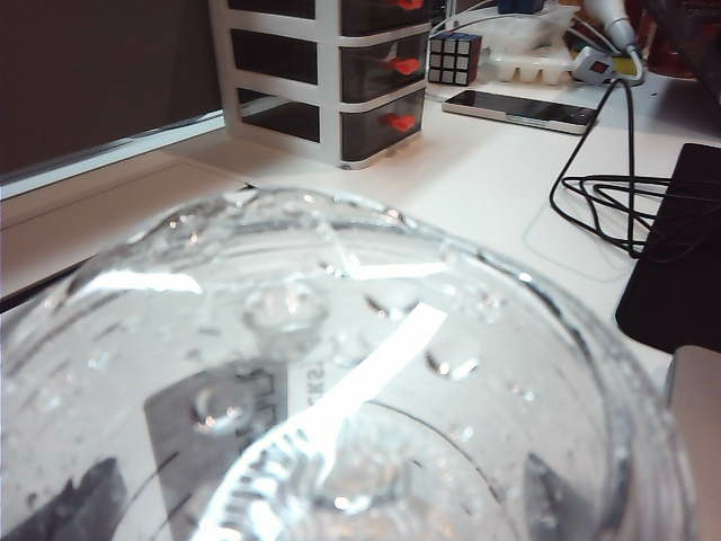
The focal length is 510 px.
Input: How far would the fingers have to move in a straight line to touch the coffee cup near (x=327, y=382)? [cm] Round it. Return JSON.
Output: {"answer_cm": 14}
